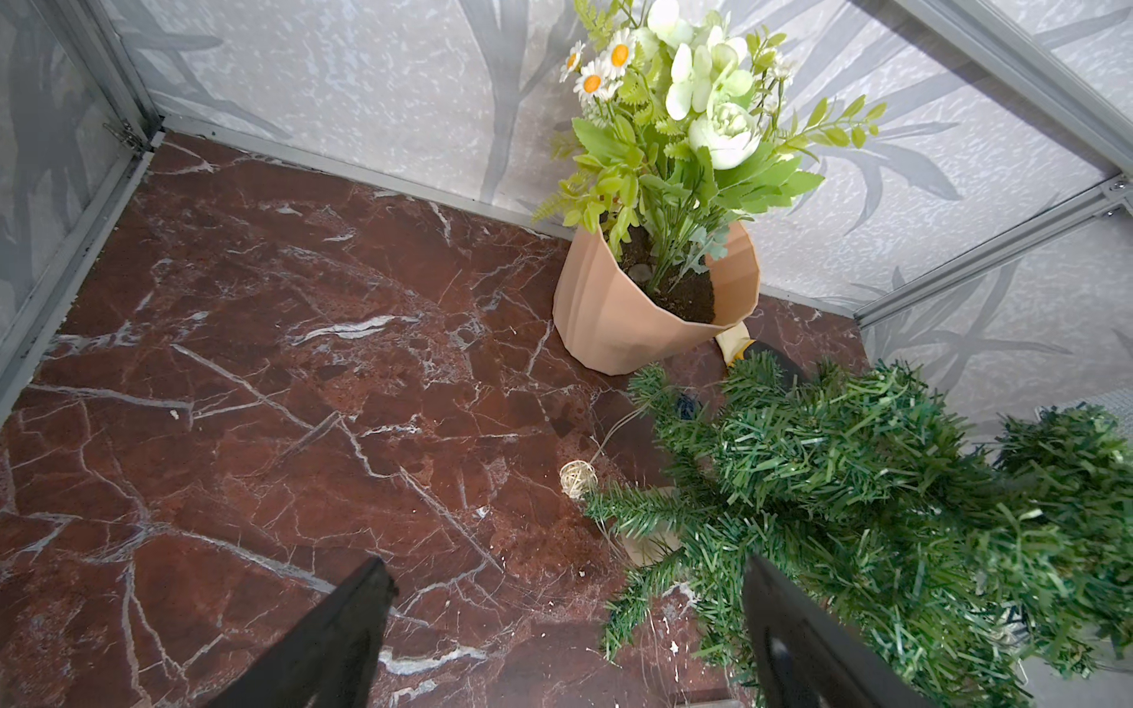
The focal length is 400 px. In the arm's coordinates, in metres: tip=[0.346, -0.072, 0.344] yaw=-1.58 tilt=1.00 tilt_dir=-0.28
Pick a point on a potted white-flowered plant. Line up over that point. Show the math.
Potted white-flowered plant: pixel (686, 146)
Spot straight below the gripper: (422, 573)
Gap right in the picture ≈ 0.107 m
Gap up in the picture ≈ 0.245 m
Picture right, in the arm's axes = (cos(yaw), sin(yaw)) = (cos(-1.58), sin(-1.58)) = (-0.009, -1.000)
Picture up, in the arm's axes = (-sin(yaw), cos(yaw)) = (1.000, -0.009)
Move = gap right * picture right + gap up * picture up = 0.107 * (-0.009, -1.000) + 0.245 * (1.000, -0.009) = (0.244, -0.109) m
New position = tip + move = (0.346, -0.072) + (0.244, -0.109) = (0.590, -0.181) m
Length of the move = sqrt(0.244^2 + (-0.109)^2) = 0.267 m
Lined up before the move (within 0.02 m)? 0.267 >= 0.02, so no
